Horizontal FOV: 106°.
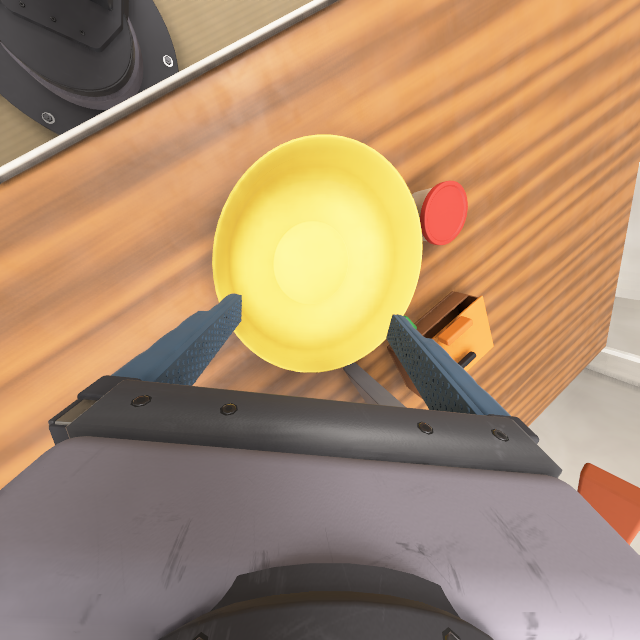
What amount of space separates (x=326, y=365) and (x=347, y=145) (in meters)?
0.249

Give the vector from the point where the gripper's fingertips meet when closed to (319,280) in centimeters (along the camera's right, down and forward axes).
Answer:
(0.2, -5.5, 13.6)

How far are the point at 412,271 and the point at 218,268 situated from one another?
9.77 inches

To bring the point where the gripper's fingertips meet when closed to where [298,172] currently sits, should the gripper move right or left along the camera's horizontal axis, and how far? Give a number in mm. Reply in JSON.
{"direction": "left", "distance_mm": 21}

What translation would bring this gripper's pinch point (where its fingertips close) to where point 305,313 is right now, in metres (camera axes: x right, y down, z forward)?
(-0.018, -0.007, 0.138)

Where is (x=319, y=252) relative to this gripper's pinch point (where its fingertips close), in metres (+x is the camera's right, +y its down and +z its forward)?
(0.002, -0.091, 0.123)

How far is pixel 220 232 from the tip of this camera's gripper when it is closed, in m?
0.115

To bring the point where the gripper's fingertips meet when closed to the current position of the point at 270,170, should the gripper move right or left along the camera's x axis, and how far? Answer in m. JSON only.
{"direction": "left", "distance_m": 0.045}

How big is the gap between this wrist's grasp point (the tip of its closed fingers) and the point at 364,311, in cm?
17.6

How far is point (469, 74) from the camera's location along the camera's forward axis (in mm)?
346

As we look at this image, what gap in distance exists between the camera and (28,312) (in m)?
0.234

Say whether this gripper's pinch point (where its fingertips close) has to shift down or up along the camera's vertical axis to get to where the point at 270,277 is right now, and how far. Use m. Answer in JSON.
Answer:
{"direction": "up", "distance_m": 0.053}

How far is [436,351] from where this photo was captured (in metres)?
0.148

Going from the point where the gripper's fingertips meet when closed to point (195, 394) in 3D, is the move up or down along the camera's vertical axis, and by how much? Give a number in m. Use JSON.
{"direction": "down", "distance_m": 0.025}

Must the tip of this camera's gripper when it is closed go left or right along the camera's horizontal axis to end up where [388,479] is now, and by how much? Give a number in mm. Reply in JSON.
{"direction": "right", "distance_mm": 18}

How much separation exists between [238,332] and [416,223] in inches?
9.92

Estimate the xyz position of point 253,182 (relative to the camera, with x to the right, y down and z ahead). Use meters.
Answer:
(-0.063, -0.130, 0.226)

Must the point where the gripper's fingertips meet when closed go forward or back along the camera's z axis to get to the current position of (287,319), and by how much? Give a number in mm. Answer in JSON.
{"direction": "forward", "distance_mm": 123}

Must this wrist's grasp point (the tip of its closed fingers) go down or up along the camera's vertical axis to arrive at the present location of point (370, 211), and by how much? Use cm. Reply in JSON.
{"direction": "up", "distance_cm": 14.3}

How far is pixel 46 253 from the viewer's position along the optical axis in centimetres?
22.6
